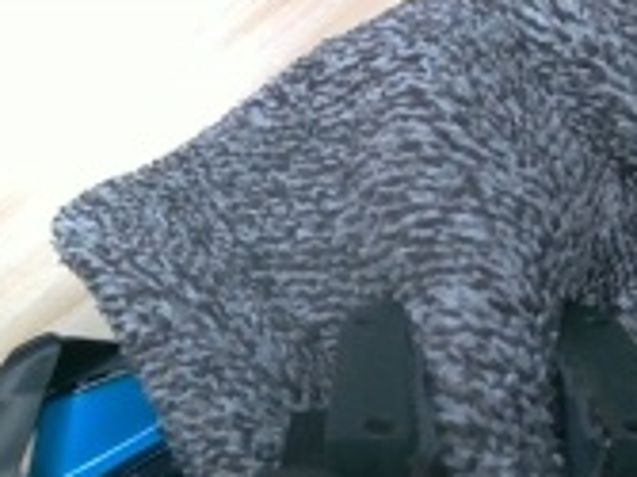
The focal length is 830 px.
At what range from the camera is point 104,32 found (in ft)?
0.77

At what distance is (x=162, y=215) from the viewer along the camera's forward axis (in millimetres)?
115

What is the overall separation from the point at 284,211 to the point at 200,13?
138 millimetres

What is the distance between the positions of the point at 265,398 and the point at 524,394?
0.03 m

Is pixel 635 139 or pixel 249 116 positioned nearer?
pixel 635 139

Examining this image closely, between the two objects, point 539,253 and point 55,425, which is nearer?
point 539,253

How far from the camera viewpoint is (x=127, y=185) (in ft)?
0.39

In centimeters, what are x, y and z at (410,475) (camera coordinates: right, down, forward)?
(0.8, 2.1, 7.1)

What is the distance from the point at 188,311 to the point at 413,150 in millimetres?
35

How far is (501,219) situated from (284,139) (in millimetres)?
37

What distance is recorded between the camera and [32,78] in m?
0.23

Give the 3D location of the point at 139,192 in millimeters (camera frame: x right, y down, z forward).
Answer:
(-24, -6, 116)

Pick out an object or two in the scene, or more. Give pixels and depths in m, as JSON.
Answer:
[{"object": "grey cloth", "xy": [463, 185], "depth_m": 0.094}]

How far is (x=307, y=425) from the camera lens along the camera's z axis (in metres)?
0.09

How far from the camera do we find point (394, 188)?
3.90 inches

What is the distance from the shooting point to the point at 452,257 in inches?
3.57

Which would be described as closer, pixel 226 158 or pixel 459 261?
pixel 459 261

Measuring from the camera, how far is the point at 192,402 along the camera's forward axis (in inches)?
4.00
